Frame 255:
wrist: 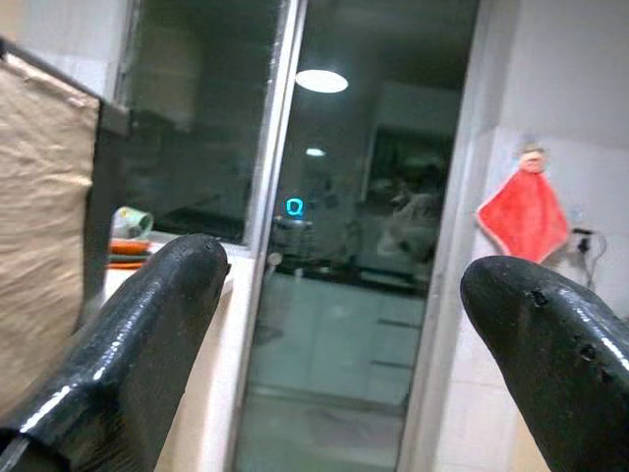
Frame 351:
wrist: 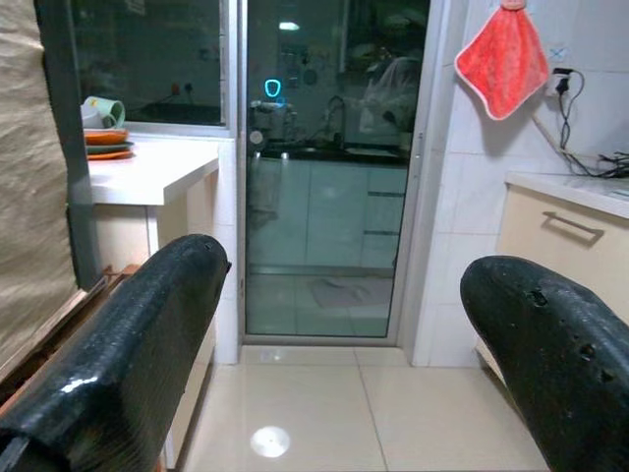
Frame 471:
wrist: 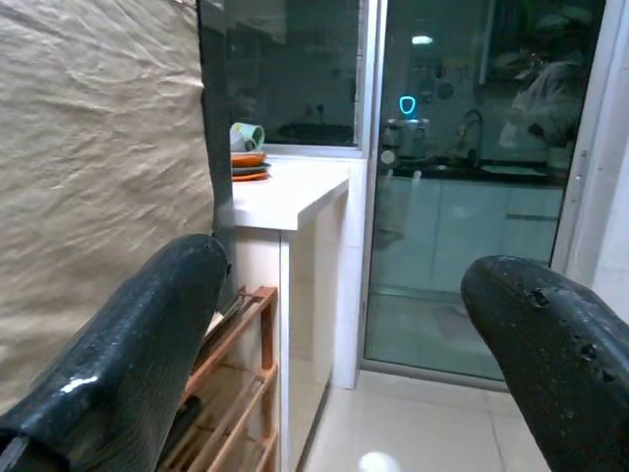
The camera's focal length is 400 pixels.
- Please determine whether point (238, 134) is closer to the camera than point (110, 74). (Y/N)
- N
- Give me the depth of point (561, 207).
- roughly 107.7 centimetres
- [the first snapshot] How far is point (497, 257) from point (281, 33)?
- roughly 117.6 centimetres
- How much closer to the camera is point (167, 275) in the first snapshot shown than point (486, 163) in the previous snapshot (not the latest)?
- 104.1 centimetres
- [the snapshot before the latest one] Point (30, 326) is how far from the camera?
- roughly 45.8 centimetres
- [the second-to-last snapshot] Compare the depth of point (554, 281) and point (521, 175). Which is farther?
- point (521, 175)
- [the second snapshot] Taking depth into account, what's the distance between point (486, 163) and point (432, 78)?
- roughly 29.0 centimetres
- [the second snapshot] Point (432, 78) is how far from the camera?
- roughly 113.3 centimetres
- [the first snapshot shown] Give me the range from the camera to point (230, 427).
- roughly 117.0 centimetres
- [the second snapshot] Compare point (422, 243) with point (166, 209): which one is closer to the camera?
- point (166, 209)
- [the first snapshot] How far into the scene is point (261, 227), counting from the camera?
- roughly 114.0 centimetres
